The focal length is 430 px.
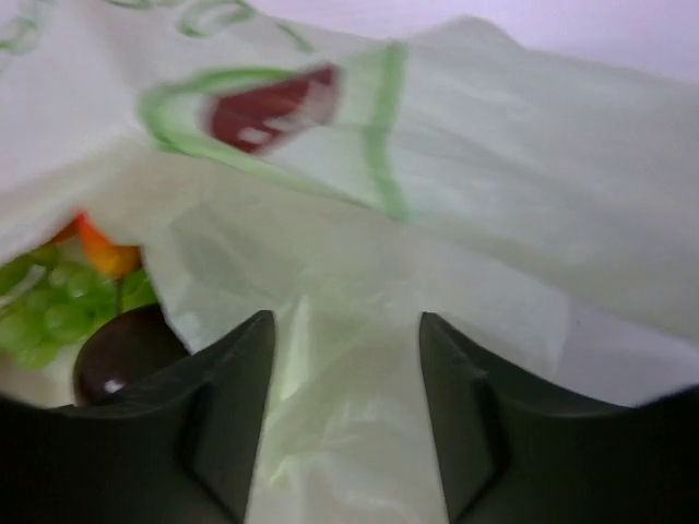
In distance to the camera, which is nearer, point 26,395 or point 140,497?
point 140,497

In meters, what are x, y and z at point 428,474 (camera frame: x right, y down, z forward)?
(0.033, 0.085, 0.170)

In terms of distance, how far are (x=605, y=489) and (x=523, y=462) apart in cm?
1.4

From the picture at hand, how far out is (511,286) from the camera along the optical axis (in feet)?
0.57

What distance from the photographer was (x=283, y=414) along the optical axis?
18.1cm

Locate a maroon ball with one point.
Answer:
[120, 350]

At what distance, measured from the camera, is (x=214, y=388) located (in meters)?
0.09

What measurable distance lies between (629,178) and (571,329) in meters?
0.06

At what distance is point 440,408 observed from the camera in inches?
4.52

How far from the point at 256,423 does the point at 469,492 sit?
0.200ft

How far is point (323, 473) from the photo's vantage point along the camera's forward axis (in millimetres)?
178

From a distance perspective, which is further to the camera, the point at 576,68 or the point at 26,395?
the point at 26,395

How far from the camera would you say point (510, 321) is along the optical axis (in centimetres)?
17.0

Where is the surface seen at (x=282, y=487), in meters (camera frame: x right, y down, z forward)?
(-0.027, 0.097, 0.183)

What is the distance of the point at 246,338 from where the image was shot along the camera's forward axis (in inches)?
4.51

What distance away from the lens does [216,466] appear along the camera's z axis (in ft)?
0.29

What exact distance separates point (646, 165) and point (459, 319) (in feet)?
0.29

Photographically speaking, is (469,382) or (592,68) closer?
(469,382)
